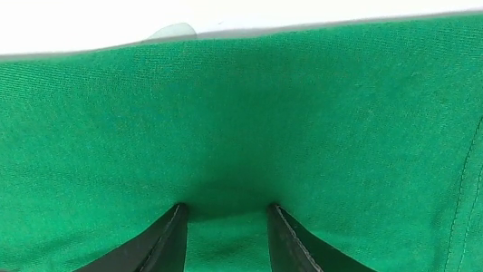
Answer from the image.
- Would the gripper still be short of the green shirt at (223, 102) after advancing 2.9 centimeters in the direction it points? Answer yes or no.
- No
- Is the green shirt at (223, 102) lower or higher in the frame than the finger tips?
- Higher
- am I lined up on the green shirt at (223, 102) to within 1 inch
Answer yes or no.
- No
